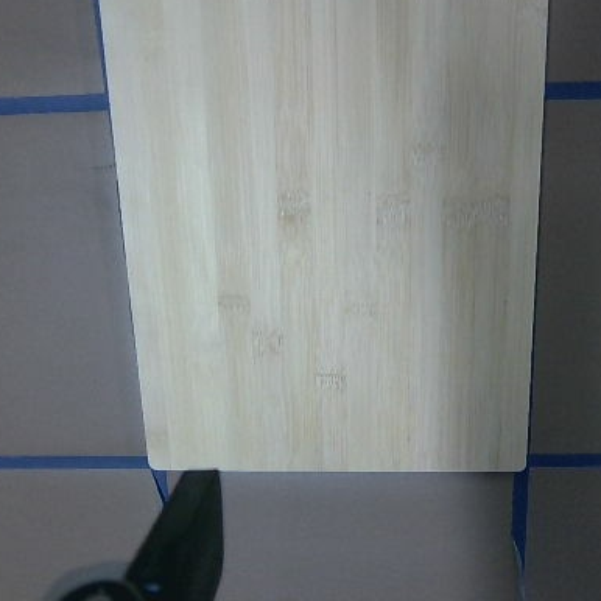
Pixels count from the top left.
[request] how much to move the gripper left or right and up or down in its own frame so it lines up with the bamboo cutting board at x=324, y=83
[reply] Move the gripper 4.2 cm to the left and 11.2 cm up.
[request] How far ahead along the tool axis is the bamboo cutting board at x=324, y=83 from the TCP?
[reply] About 24.4 cm.
